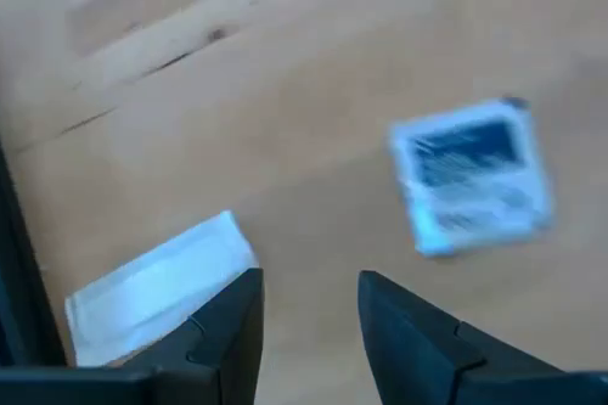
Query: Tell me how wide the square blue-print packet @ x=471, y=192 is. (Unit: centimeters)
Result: Roughly 5.7 centimeters.
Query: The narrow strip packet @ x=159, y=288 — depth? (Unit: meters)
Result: Close to 0.195 meters.
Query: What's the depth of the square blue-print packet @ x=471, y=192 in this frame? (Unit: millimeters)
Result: 170 millimeters, roughly.
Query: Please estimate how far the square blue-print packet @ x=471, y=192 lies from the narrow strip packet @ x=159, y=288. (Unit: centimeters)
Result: approx 15.2 centimeters
